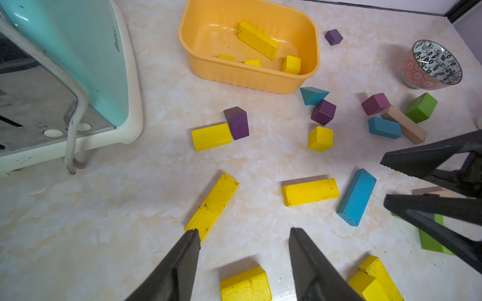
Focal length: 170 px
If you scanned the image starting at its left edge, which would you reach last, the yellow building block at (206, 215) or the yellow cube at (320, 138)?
The yellow cube.
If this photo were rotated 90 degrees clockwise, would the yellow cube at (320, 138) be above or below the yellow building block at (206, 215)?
Below.
